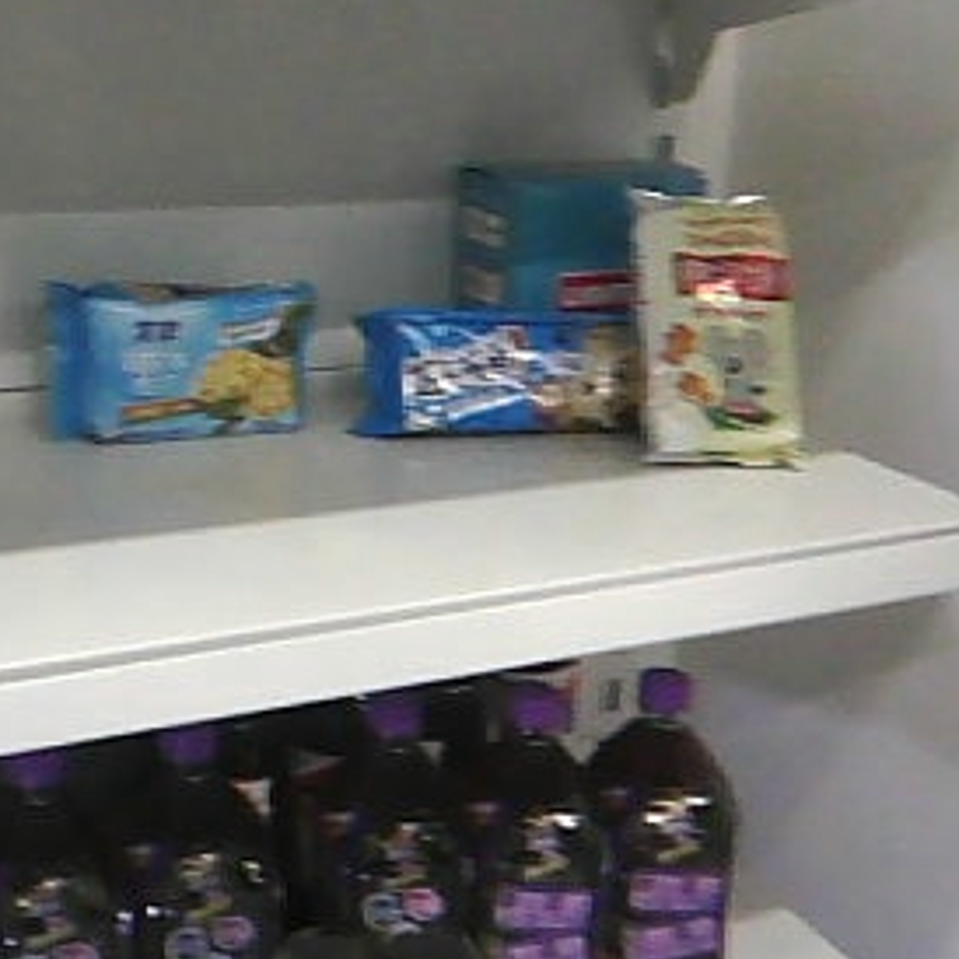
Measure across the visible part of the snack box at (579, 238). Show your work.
Real span ≈ 9.3 cm
Edge pixels: (579, 162), (579, 309)
Span in the image = 309 - 162 = 147 px
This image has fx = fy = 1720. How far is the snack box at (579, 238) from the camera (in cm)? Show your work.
Depth = focal length · real span / span in the image = 1720 · 9.3 / 147 = 108.8 cm
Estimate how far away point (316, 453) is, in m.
1.000
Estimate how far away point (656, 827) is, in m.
0.953
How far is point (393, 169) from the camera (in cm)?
110.0
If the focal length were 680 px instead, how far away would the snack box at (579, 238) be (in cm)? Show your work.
Depth = focal length · real span / span in the image = 680 · 9.3 / 147 = 43.0 cm
